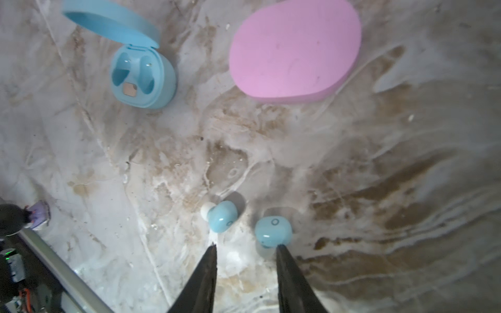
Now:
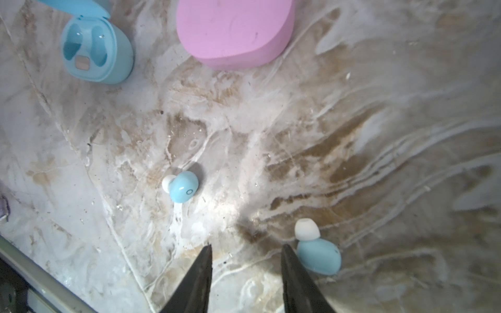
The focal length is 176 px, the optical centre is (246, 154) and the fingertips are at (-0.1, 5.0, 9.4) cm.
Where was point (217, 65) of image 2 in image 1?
[267, 101]
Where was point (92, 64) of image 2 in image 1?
[139, 91]
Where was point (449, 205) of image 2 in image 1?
out of view
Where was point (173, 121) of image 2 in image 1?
[213, 148]
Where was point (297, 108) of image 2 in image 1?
[349, 147]
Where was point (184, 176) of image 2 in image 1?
[224, 207]
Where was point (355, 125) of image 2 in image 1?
[418, 171]
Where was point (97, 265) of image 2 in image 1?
[129, 279]
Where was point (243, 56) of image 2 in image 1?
[299, 97]
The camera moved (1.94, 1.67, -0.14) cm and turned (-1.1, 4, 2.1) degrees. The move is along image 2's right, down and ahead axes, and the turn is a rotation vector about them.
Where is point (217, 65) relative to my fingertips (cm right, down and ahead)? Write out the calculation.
In image 1: (267, 101)
Lens distortion: small
Without the rotation = (267, 101) rotated by (1.1, -4, -2.1) degrees = (253, 97)
Shift in x = 253 - 217 = 36 px
Pixels from centre = 253 - 246 = 7 px
Depth = (focal length * move right - pixels from centre * move ahead) / shift = (176 * 1.94 - 7 * (-0.14)) / 36 = (341.44 - (-0.98)) / 36 = 342.42 / 36 = 9.5 cm
Right of the camera ~ -1.6 cm
Down from the camera ~ -4.5 cm
Offset = (right, down, depth) - fingertips = (-1.6, -4.5, 9.5) - (-0.1, 5.0, 9.4) = (-1.5, -9.5, 0.1) cm
If I closed now, would that point be between the fingertips? no
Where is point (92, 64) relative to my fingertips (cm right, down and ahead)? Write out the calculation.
In image 1: (139, 91)
Lens distortion: small
Without the rotation = (139, 91) rotated by (1.1, -4, -2.1) degrees = (118, 88)
Shift in x = 118 - 92 = 26 px
Pixels from centre = 118 - 246 = -128 px
Depth = (focal length * move right - pixels from centre * move ahead) / shift = (176 * 1.94 - (-128) * (-0.14)) / 26 = (341.44 - 17.92) / 26 = 323.52 / 26 = 12.4 cm
Right of the camera ~ -10.9 cm
Down from the camera ~ -6.0 cm
Offset = (right, down, depth) - fingertips = (-10.9, -6.0, 12.4) - (-0.1, 5.0, 9.4) = (-10.8, -11.0, 3.0) cm
If I closed now, would that point be between the fingertips? no
